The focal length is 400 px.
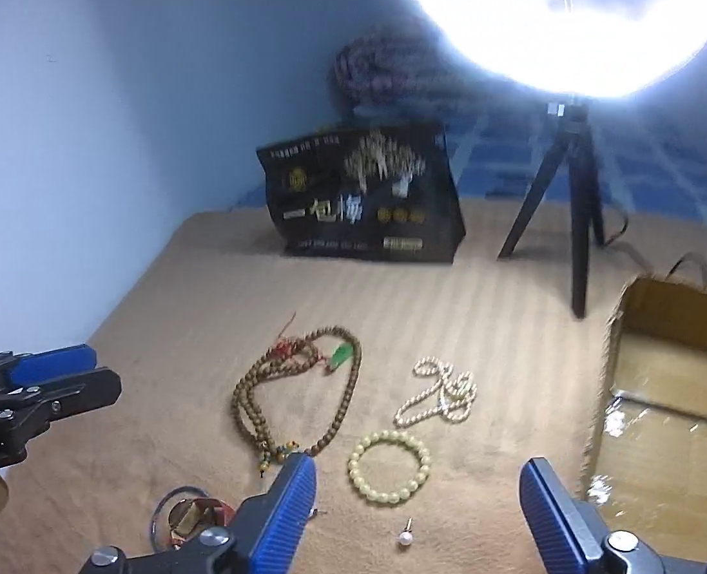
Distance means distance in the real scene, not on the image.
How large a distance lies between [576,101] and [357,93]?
3.017ft

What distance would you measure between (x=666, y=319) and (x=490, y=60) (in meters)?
0.267

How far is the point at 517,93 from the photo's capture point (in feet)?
3.034

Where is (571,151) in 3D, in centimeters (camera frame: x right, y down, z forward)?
(18.7, -13.0, 30.3)

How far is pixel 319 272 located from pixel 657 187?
0.567 metres

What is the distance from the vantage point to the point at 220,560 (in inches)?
2.48

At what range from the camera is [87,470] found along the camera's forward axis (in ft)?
1.097

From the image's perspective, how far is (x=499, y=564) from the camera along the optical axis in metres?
0.185

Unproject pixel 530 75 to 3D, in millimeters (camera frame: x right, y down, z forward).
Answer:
(137, -185, 275)

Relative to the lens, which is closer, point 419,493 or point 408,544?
point 408,544

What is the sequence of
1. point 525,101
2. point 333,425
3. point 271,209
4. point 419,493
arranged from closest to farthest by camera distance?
point 419,493 → point 333,425 → point 271,209 → point 525,101

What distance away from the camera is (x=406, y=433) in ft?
0.921

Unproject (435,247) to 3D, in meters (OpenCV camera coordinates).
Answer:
(0.090, -0.045, 0.435)

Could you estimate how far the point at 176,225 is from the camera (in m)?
0.711

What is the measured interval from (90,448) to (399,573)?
0.373m

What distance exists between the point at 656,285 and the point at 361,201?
0.324 metres

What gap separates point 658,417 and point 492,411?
0.133 meters

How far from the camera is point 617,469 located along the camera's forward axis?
0.202 m

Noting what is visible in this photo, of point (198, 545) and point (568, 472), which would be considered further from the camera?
point (568, 472)

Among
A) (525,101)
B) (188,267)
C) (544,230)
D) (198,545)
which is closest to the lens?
(198,545)

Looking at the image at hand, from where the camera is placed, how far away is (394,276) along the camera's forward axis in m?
0.444

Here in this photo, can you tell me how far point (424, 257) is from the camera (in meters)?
0.445
